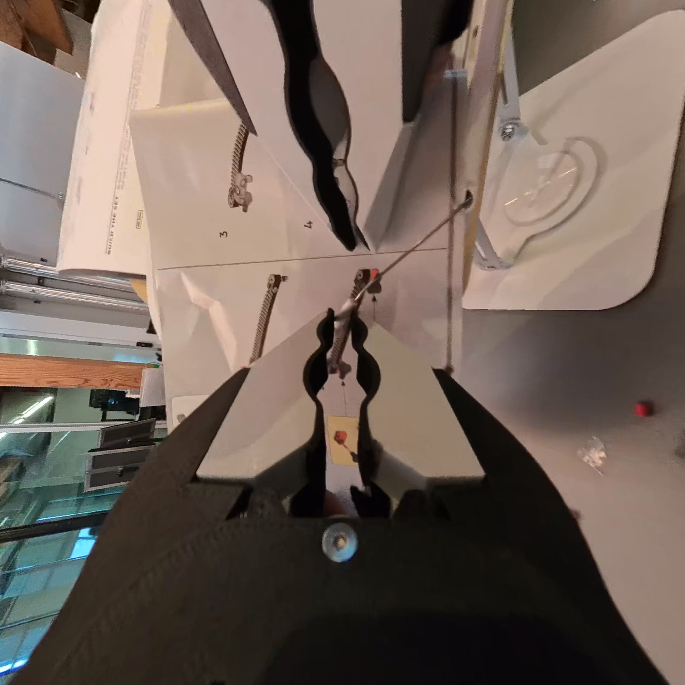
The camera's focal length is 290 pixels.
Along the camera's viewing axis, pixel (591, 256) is 0.237 meters out.
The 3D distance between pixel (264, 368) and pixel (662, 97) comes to 0.344 meters.
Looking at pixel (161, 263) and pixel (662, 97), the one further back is pixel (662, 97).
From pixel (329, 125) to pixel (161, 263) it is 0.131 meters.
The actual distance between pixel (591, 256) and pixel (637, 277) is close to 0.036 meters.
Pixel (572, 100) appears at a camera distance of 0.262 meters.
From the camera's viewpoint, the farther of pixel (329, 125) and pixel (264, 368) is pixel (329, 125).
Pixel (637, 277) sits 0.212 meters from the camera.
